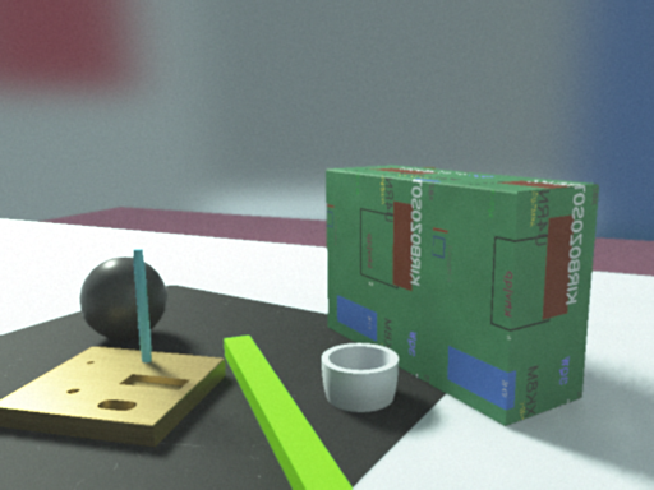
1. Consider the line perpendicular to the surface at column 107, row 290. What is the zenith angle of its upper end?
about 63°
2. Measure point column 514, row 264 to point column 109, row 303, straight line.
about 24.9 cm
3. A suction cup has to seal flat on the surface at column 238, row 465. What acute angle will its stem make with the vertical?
about 0°
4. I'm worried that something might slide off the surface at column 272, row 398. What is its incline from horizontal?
about 0°
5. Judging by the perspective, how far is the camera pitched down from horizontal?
about 12°
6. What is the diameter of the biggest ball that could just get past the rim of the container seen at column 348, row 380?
about 3.3 cm
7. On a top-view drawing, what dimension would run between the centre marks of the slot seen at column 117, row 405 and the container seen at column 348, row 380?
about 12.3 cm
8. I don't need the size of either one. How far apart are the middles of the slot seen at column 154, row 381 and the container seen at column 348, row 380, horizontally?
about 10.8 cm
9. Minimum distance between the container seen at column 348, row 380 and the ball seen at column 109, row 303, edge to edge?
about 13.3 cm
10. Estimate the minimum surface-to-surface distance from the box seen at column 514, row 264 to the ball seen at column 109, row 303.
about 11.1 cm
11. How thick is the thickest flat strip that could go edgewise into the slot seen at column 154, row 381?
about 1.3 cm
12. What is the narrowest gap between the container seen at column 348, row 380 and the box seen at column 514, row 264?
about 2.0 cm
